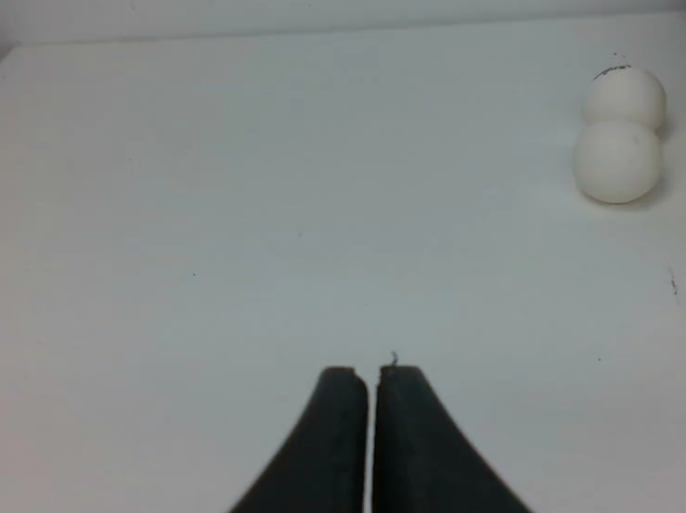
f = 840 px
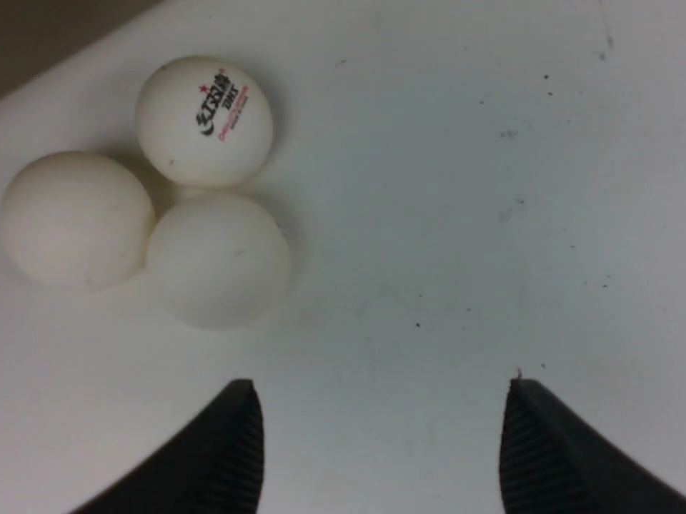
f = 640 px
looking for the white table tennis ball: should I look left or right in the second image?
left

